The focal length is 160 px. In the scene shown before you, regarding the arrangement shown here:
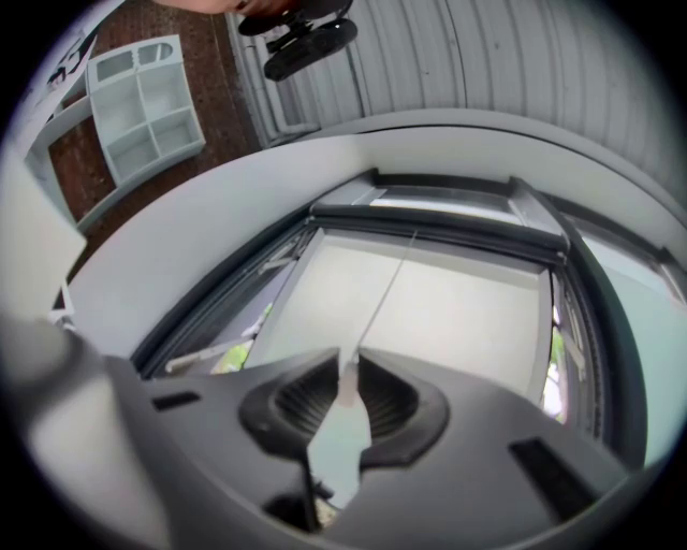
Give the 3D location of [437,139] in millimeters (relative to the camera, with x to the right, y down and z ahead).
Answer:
(541, -778, 728)

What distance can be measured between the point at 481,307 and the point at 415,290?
0.186 meters

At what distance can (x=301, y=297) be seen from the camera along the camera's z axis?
566 millimetres

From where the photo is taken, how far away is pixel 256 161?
0.422m

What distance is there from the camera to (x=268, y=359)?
1.593ft

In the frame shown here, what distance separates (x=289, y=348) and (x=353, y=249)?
41.0cm

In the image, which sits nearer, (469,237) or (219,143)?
(469,237)

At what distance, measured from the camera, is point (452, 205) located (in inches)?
31.04

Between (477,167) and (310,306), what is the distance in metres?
1.178

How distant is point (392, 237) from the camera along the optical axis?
0.502 meters

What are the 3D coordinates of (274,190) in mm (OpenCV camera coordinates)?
(-259, -284, 518)

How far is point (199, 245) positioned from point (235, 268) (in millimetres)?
125

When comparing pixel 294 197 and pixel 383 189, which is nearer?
pixel 294 197

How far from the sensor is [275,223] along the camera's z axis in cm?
54.8

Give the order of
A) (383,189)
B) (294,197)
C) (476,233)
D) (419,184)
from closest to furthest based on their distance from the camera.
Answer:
(476,233)
(294,197)
(419,184)
(383,189)

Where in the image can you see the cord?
(373,318)

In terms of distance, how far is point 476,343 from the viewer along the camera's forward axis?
31.4 centimetres

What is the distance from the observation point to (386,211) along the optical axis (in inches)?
18.15
